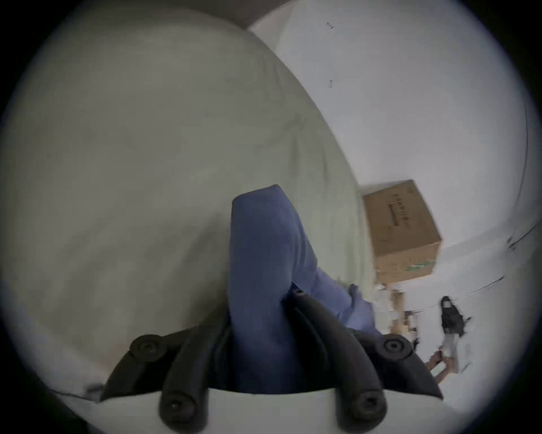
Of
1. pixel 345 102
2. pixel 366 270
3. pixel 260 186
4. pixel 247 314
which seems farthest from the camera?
pixel 345 102

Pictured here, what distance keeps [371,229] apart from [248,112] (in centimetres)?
114.4

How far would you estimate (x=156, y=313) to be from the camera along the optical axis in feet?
0.234

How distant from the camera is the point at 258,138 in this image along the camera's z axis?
21.2 cm

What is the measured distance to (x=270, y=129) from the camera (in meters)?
0.248

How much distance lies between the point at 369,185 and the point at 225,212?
1.346 m

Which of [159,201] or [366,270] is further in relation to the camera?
[366,270]

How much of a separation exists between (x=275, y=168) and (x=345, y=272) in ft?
0.982

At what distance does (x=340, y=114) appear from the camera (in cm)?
82.5

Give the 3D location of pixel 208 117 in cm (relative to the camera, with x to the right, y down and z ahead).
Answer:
(-6.9, -11.1, 14.7)

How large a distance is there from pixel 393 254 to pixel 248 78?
1109 mm

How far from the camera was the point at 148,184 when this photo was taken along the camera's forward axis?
9.0 cm

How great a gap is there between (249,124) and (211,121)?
0.068 metres

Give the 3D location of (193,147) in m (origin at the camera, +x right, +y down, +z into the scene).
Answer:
(-0.071, -0.064, 0.126)

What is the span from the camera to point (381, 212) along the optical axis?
1050 millimetres

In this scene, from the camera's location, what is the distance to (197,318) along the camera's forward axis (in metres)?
0.091

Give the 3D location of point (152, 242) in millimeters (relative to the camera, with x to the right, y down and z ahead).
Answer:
(-76, 16, 85)

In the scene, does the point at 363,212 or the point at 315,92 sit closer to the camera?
the point at 315,92

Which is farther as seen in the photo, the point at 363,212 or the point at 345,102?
the point at 363,212

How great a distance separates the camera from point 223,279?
119 millimetres

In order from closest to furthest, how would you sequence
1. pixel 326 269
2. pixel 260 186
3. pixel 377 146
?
pixel 260 186
pixel 326 269
pixel 377 146

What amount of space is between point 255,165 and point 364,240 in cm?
73.7

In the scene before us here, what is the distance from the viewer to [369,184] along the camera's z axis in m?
1.145
